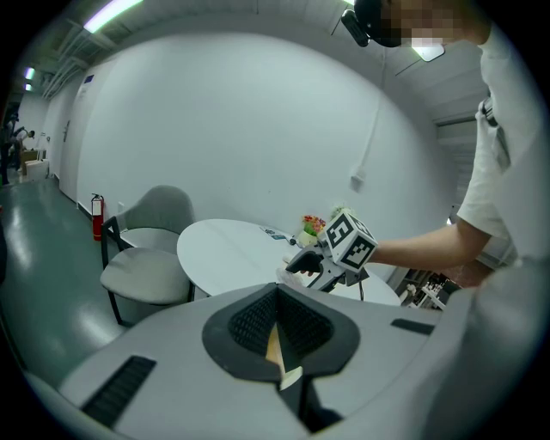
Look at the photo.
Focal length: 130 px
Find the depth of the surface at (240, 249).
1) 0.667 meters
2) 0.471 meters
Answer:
2)
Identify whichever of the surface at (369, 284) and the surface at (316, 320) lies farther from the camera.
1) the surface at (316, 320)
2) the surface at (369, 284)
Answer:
2)
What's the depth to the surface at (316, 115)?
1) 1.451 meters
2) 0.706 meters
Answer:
2)
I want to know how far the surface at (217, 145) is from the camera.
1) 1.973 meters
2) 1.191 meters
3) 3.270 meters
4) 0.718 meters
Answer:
4)
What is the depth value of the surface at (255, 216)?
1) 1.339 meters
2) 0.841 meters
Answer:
2)
